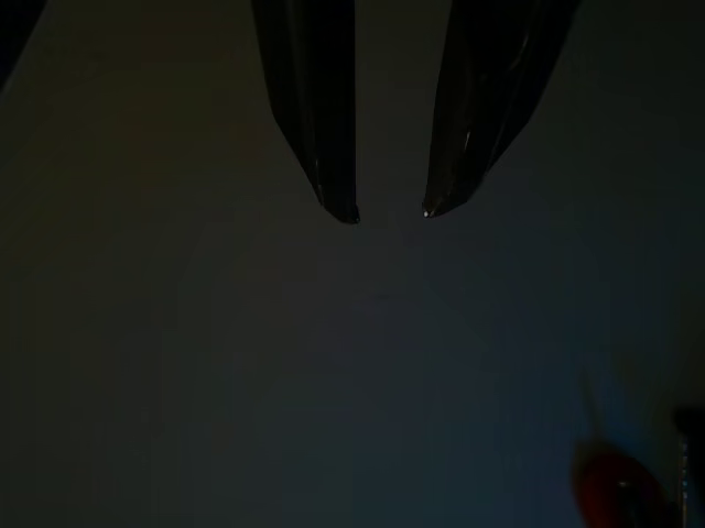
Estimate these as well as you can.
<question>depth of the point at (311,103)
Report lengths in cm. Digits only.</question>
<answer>7.0</answer>
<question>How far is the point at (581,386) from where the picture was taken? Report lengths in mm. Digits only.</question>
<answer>251</answer>
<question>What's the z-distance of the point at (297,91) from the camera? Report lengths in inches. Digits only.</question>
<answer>2.7</answer>
